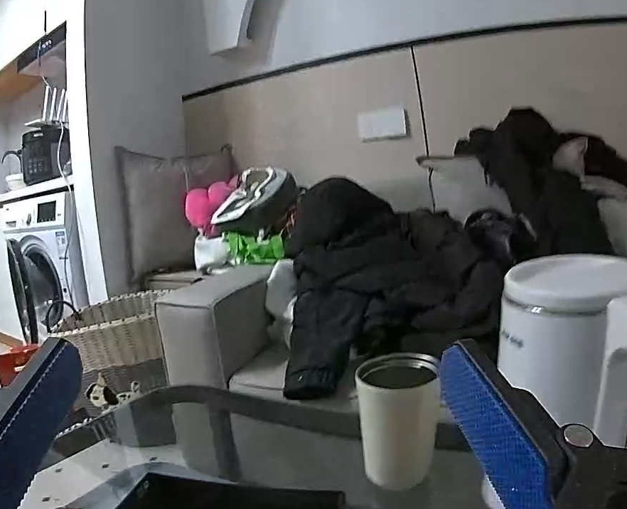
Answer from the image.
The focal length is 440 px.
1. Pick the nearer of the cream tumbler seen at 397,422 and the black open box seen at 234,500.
The black open box
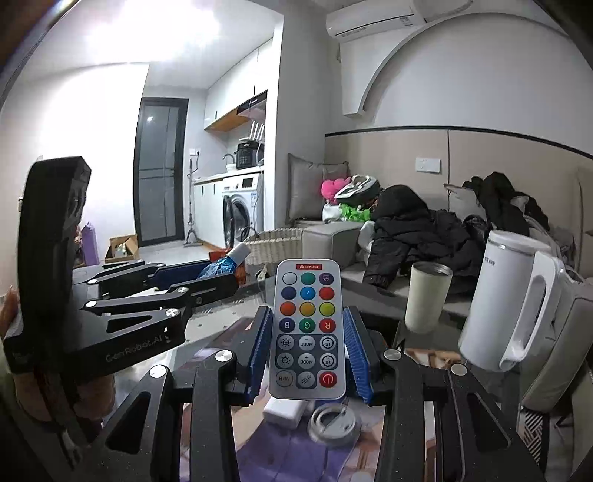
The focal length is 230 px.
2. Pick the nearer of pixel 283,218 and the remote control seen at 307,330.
The remote control seen at 307,330
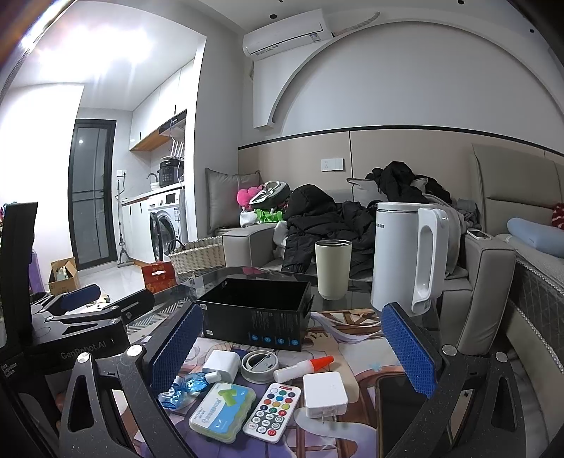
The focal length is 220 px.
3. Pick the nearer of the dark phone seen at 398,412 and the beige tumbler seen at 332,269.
The dark phone
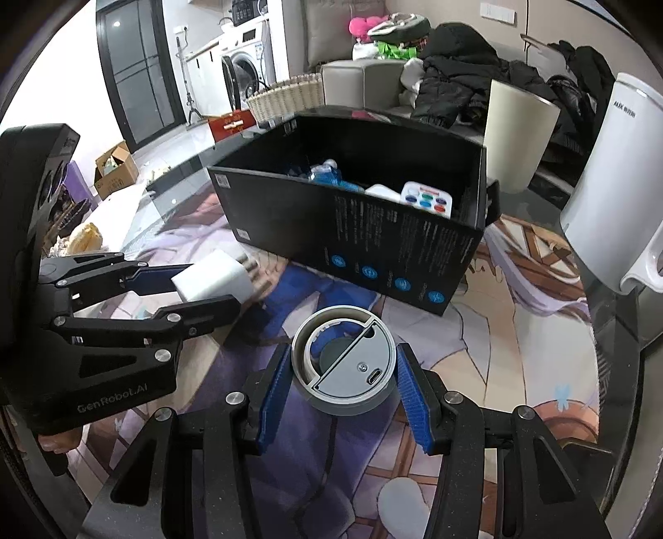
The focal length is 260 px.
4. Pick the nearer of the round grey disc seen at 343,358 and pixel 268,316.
The round grey disc seen at 343,358
